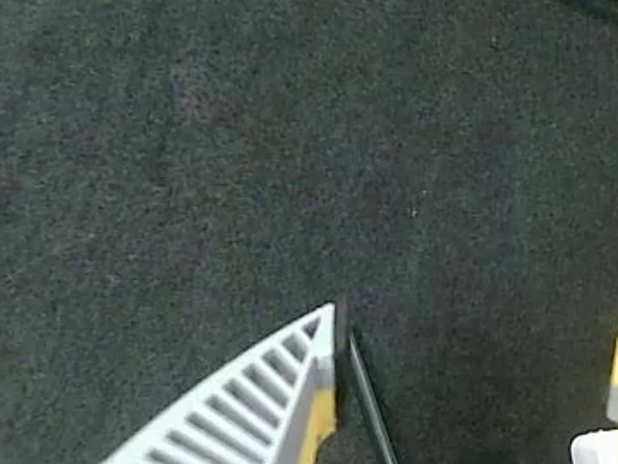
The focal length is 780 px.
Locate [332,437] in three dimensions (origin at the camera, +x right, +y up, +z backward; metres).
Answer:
(0.006, -0.049, -0.188)

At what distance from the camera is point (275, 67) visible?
21.5cm

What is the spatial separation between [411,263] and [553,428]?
0.178ft

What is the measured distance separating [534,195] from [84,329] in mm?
120

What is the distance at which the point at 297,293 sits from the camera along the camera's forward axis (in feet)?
0.650

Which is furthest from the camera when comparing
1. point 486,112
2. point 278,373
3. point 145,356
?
point 486,112

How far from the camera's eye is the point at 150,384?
19.0 centimetres

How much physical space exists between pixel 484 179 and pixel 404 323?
0.151 feet

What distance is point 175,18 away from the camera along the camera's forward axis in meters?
0.218

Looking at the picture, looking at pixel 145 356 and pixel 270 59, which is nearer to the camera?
pixel 145 356

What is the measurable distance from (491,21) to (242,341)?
11.6 centimetres

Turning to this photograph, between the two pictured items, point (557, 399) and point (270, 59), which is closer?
point (557, 399)

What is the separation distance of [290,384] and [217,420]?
1.5 cm

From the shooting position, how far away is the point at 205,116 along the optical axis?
210mm

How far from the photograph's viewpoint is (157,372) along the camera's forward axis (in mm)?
191

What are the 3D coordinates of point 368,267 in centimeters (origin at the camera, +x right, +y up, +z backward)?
(1.5, -0.9, -20.1)

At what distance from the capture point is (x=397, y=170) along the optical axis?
209mm

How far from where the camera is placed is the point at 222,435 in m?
0.100

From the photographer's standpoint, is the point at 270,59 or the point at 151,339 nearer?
the point at 151,339

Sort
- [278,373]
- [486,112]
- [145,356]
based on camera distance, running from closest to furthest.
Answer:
[278,373] → [145,356] → [486,112]

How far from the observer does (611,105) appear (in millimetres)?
217

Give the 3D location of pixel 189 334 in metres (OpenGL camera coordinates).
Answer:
(-0.029, -0.025, -0.194)

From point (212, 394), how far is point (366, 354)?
9.3 cm
